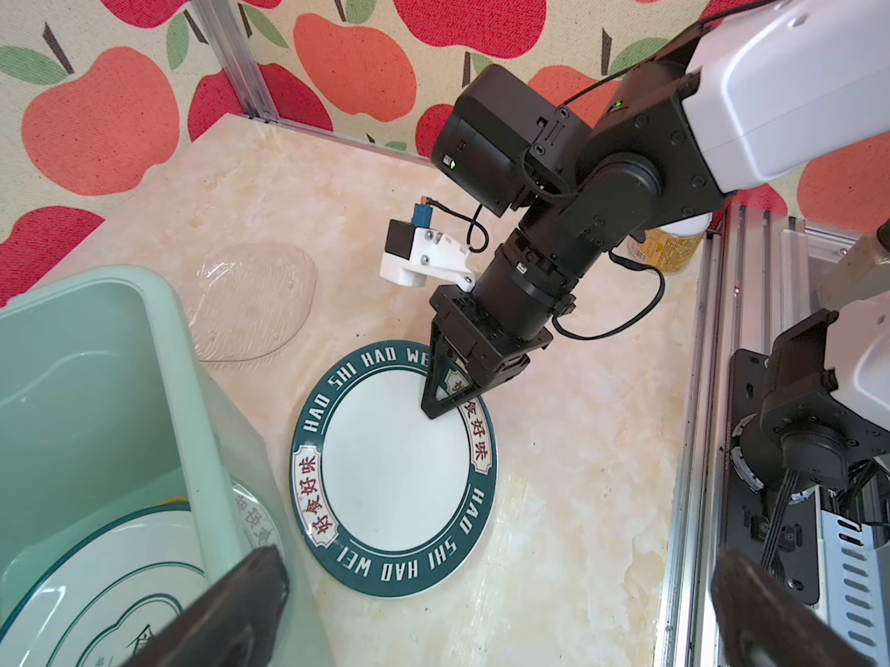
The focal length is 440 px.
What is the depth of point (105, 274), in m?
0.26
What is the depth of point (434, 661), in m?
0.32
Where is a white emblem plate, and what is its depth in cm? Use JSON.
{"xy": [98, 605], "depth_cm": 30.6}
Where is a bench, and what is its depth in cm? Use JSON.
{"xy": [571, 544], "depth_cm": 35.7}
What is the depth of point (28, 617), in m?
0.30
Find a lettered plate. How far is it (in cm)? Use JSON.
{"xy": [394, 468], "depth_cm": 38.2}
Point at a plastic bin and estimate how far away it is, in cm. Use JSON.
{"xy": [78, 311], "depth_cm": 26.1}
